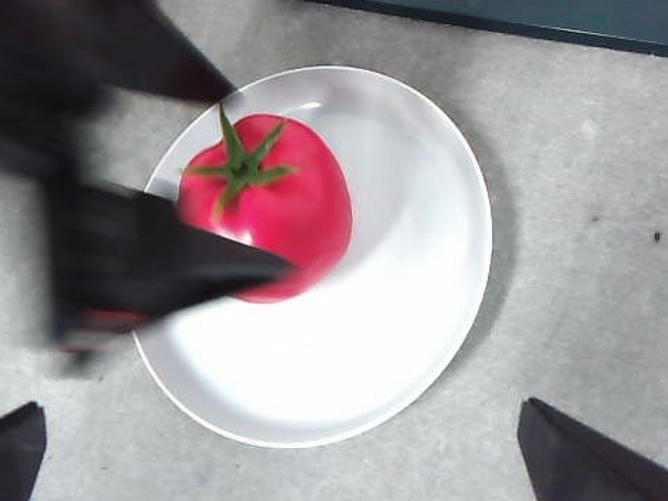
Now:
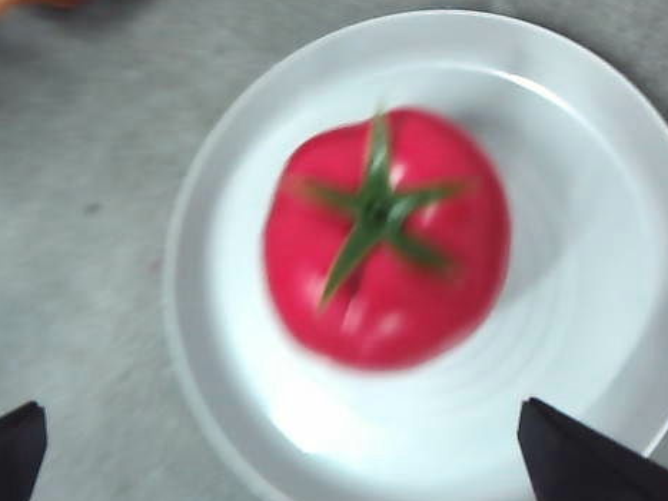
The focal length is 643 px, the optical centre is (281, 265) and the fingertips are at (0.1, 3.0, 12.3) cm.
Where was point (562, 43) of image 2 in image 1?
[366, 73]
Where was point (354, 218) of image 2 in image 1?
[227, 176]
